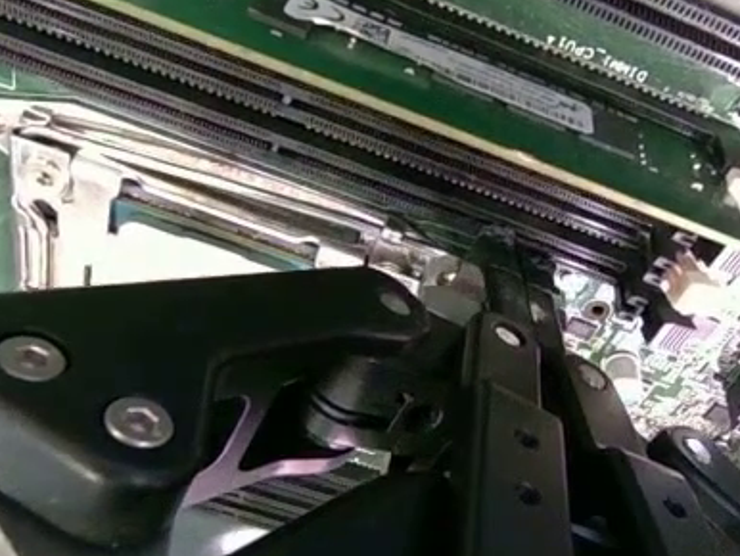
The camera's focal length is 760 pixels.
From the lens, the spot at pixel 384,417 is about 4.2 inches away.
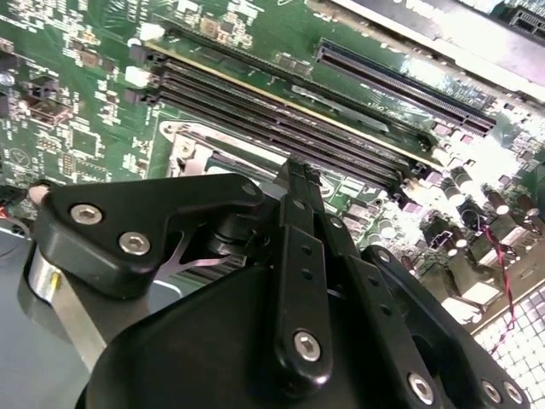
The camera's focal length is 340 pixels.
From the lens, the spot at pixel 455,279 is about 8.1 inches away.
